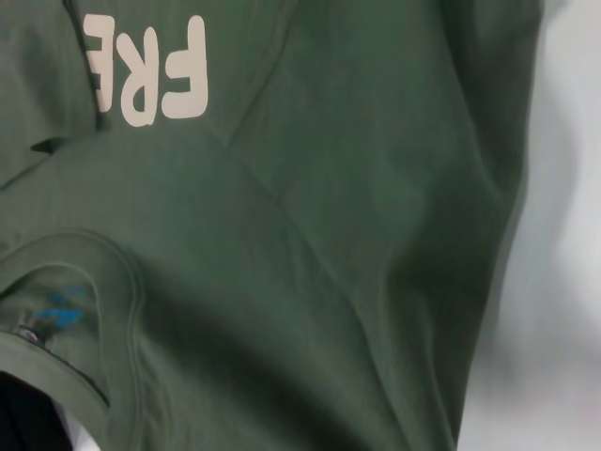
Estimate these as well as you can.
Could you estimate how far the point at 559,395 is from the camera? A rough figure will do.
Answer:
Roughly 25 cm
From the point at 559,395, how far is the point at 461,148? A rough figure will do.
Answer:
Roughly 12 cm
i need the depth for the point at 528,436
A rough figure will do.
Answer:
Roughly 26 cm
